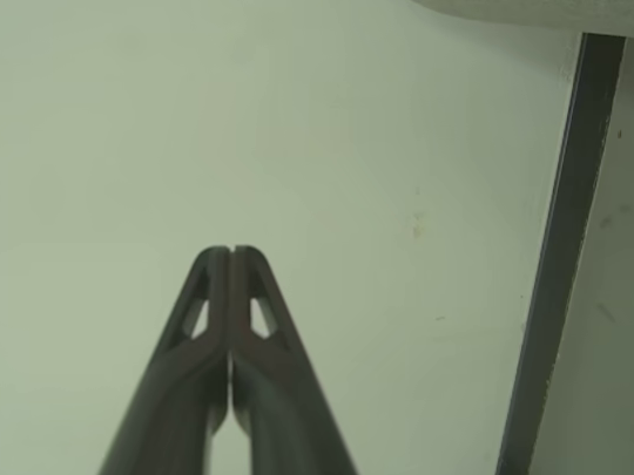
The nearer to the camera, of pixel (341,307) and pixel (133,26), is pixel (133,26).
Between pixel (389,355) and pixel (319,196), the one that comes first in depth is pixel (319,196).
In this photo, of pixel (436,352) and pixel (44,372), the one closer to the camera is pixel (44,372).
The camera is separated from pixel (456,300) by 28 in.
